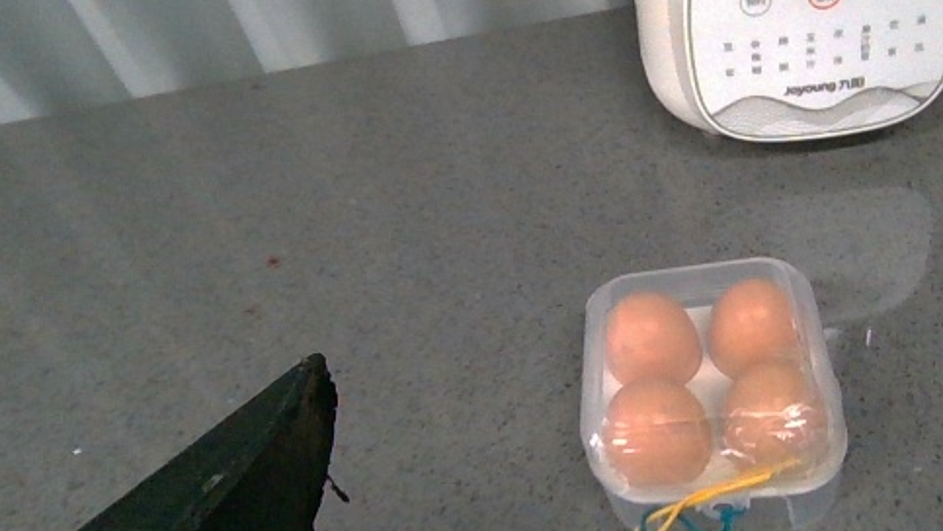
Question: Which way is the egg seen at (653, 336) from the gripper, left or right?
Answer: Right, I think.

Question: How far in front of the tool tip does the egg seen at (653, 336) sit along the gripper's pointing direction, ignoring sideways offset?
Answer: The egg seen at (653, 336): 17.8 cm.

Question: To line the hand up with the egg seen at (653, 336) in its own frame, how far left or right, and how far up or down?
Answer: Move 2.3 cm right and 13.3 cm down.

